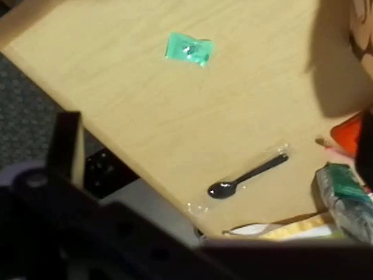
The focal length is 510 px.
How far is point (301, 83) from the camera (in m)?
0.68
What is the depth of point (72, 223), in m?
0.09
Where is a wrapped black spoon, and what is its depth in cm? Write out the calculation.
Position in the image: (246, 176)
Edges: (210, 196), (288, 156)
Size in pixels = sqrt((288 - 210)**2 + (196 - 156)**2) = 88 px
True size ~ 13.6 cm
Distance from the camera = focal length * true size / size in pixels = 510 * 13.6 / 88 = 78.8 cm
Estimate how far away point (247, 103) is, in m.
0.70
